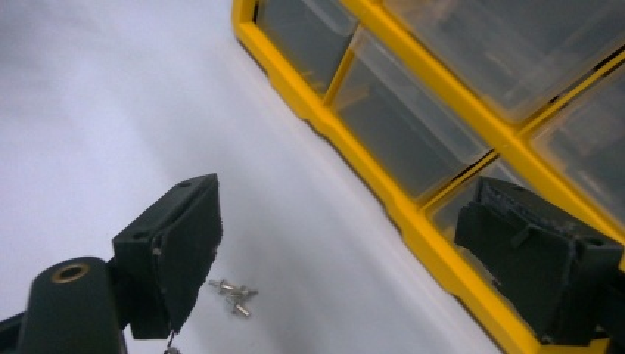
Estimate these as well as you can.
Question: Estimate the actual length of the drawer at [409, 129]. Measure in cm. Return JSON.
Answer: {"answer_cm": 11.0}

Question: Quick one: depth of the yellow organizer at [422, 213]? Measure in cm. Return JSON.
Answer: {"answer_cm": 24.7}

